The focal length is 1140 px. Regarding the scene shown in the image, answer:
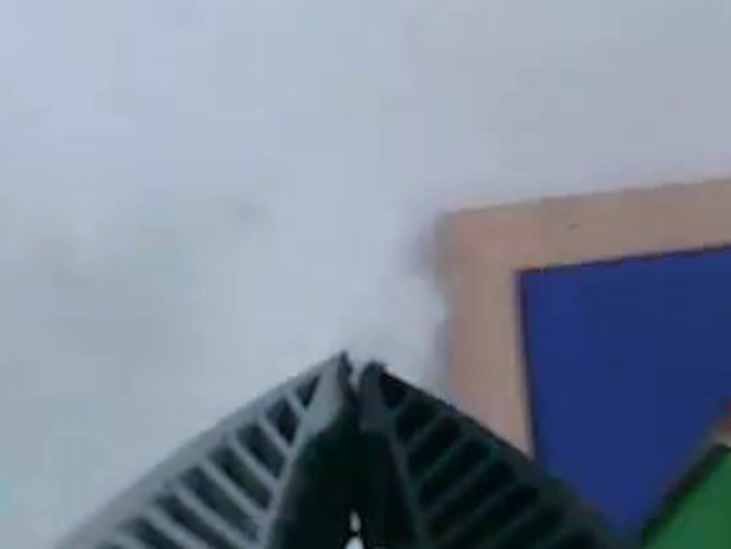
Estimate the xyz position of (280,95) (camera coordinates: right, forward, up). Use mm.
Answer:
(-14, 187, 29)

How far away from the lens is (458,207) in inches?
7.20

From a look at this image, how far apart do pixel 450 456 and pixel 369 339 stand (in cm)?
7.4

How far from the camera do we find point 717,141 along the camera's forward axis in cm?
17.6

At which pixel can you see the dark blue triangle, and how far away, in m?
(648, 349), 0.173 m

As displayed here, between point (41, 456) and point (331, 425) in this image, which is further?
point (41, 456)

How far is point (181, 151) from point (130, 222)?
0.56 inches

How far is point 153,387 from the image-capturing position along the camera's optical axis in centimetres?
18.9

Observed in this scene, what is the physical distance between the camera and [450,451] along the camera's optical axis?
0.11m

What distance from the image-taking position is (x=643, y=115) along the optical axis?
17.8 centimetres

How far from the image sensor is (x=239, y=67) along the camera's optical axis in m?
0.19

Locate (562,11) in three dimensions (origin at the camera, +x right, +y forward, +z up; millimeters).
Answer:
(32, 181, 42)

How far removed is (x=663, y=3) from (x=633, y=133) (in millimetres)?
21

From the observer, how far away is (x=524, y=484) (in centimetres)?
10.7

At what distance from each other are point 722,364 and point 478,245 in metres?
0.04

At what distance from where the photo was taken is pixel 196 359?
189mm

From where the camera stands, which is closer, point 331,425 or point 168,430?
point 331,425
